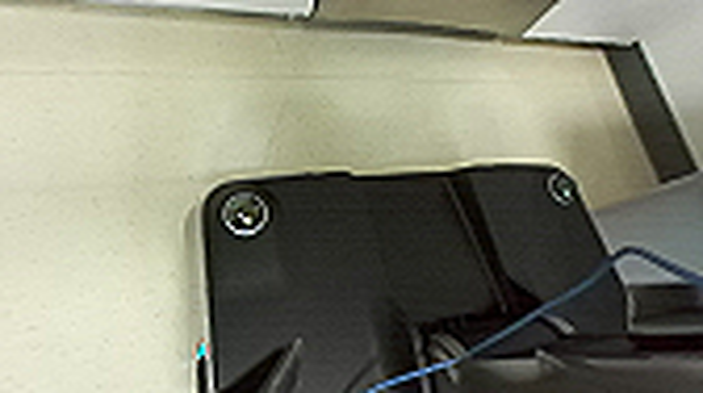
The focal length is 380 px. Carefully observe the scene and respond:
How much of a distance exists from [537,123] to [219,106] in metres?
0.909

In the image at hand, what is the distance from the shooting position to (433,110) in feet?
3.360

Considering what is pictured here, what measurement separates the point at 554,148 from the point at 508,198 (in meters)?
0.639

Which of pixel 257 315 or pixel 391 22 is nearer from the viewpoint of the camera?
pixel 257 315

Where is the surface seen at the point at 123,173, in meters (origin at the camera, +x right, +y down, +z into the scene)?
(-0.435, -0.044, 0.726)

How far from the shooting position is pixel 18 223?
65.3 cm

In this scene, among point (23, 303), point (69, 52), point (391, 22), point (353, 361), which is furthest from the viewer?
point (391, 22)

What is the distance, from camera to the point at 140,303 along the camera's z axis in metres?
0.665

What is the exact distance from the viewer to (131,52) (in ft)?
2.622

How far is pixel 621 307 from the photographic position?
24.34 inches

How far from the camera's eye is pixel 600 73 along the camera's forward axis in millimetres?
1335

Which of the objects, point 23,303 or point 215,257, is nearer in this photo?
point 215,257

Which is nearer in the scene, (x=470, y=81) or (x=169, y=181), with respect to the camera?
(x=169, y=181)

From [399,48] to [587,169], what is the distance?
681 mm

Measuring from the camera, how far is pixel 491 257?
57.9 centimetres

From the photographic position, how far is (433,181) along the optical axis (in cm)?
64.8

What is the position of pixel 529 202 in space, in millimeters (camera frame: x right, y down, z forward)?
(298, 10, 636)

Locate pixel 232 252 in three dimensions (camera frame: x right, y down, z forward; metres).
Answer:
(-0.145, 0.069, 0.463)

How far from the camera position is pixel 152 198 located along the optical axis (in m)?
0.728

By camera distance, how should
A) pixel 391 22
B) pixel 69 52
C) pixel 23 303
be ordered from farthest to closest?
1. pixel 391 22
2. pixel 69 52
3. pixel 23 303

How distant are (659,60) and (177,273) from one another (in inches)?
57.08

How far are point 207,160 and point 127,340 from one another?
14.04 inches

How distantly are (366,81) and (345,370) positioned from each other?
2.415 ft
